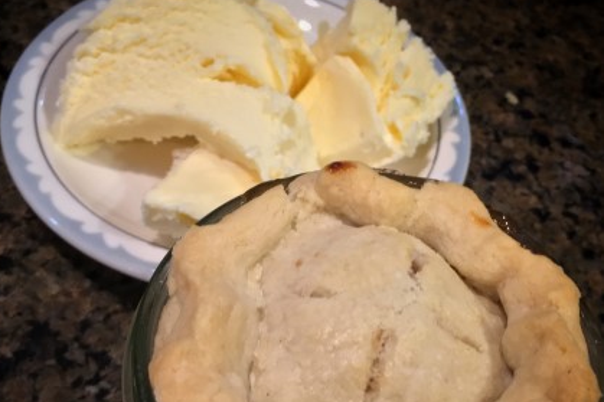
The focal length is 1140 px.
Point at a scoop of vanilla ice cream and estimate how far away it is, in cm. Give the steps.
Location: (374, 87)
Endpoints: (369, 164), (378, 0)
Size in the image = sqrt((378 - 369)^2 + (164 - 0)^2) = 164 px
Actual size ≈ 4.3 cm
Distance from the camera = focal length * actual size / size in the image = 1140 * 4.3 / 164 = 29.9 cm
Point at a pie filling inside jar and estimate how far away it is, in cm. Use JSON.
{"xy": [371, 371], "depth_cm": 19.6}
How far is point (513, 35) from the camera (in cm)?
37.5
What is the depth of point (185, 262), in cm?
20.3
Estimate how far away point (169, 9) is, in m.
0.302
